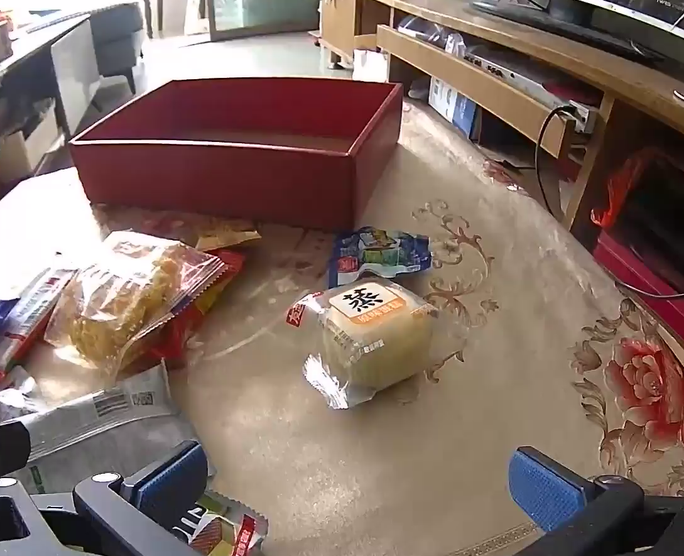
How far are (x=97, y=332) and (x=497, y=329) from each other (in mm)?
247

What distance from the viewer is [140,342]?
0.249 meters

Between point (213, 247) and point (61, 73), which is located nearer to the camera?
point (213, 247)

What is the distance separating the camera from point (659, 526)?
66 mm

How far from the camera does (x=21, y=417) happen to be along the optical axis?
20.6 centimetres

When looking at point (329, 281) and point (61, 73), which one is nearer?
point (329, 281)

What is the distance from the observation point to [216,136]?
516 millimetres

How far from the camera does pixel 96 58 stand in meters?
1.487

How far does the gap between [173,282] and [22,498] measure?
204 millimetres

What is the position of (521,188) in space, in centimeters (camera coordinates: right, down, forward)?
(17.2, -9.1, 42.9)

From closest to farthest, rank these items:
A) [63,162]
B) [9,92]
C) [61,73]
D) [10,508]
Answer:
1. [10,508]
2. [9,92]
3. [61,73]
4. [63,162]

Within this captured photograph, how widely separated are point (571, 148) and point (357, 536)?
0.556 metres

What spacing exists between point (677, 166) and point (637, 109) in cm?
8.7

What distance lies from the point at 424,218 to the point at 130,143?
0.258 m

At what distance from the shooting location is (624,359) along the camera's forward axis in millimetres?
272

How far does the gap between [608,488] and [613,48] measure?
0.812 m

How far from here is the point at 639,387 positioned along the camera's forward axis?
255 mm

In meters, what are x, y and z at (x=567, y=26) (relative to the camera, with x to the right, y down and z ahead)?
(0.407, -0.488, 0.715)

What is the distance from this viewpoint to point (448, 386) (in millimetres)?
261

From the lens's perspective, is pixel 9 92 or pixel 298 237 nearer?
pixel 298 237

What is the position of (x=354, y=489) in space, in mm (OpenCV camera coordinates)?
(6, 104, 214)

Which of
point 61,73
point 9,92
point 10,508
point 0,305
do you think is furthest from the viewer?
point 61,73

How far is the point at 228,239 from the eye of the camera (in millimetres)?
327
